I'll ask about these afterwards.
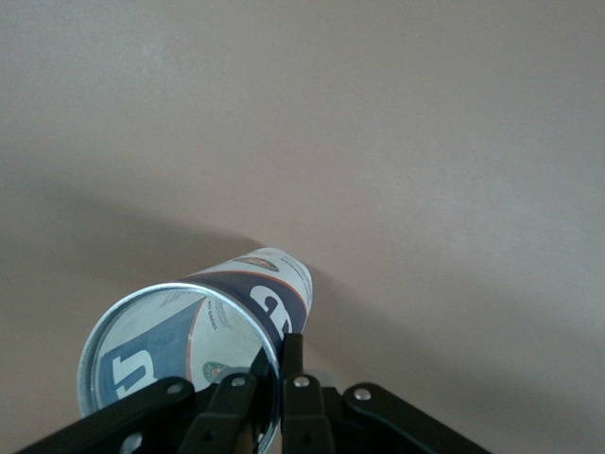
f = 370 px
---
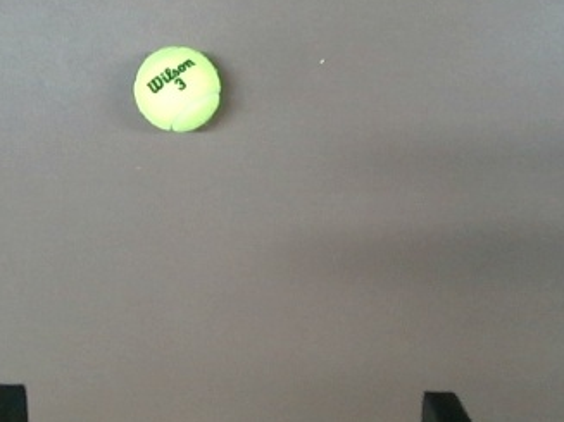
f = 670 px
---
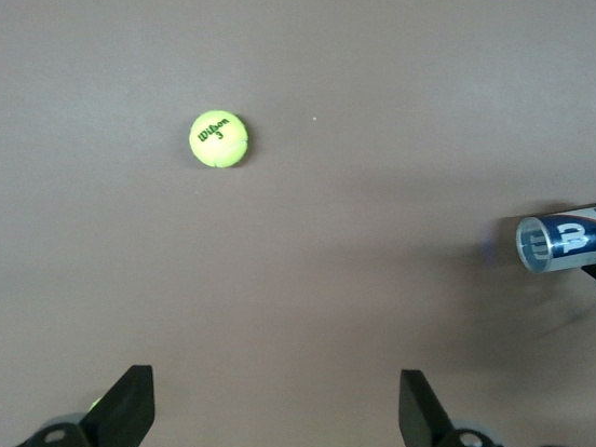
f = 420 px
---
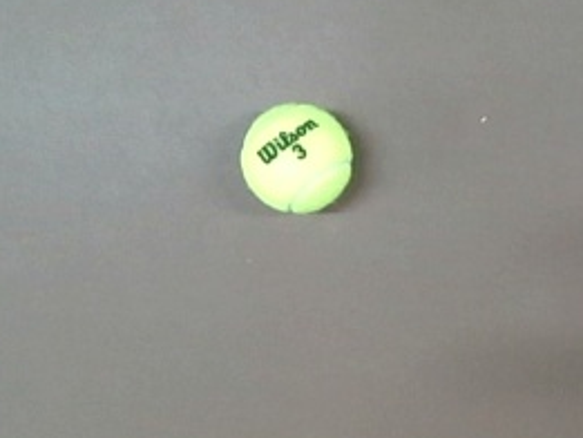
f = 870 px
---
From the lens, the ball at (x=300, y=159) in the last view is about 52.7 cm away.
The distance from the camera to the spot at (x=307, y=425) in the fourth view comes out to 60.2 cm.
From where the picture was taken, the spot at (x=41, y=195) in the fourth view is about 61.6 cm away.
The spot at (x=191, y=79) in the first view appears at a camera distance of 35.3 cm.
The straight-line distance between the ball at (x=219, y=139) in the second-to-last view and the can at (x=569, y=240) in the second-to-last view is 43.2 cm.
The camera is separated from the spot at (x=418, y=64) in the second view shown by 57.3 cm.
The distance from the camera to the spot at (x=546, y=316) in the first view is 39.5 cm.
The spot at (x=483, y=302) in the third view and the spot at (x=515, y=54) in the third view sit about 34.0 cm from each other.
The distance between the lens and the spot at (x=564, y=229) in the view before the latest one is 49.6 cm.
